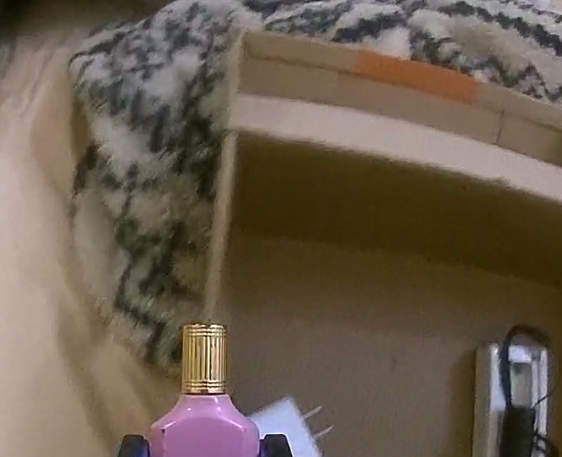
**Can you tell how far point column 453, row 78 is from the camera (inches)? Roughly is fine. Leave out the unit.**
15

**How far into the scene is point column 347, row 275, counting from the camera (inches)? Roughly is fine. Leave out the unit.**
12

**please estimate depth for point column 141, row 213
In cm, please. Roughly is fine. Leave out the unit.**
29

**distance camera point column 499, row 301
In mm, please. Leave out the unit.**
322

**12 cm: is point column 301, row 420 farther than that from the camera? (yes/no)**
Yes.

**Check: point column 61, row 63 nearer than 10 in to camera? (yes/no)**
No.

